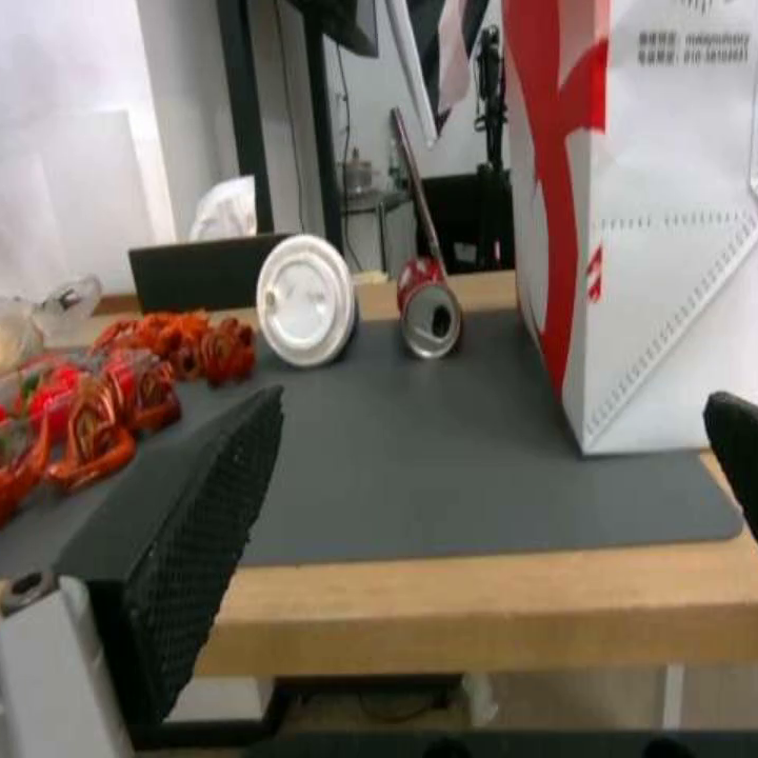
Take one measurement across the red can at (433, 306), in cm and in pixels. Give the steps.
Real size ≈ 5.3 cm
Opposite edges: (399, 312), (458, 303)
Size in pixels = √((458 − 399)² + (312 − 303)²) = 60 px
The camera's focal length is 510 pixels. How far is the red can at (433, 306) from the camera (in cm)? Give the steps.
Depth = focal length × real size ÷ size in pixels = 510 × 5.3 ÷ 60 = 45.0 cm
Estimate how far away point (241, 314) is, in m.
0.735
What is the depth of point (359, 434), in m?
0.341
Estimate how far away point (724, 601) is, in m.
0.182
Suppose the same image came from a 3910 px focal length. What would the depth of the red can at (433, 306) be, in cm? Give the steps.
Depth = focal length × real size ÷ size in pixels = 3910 × 5.3 ÷ 60 = 345.4 cm
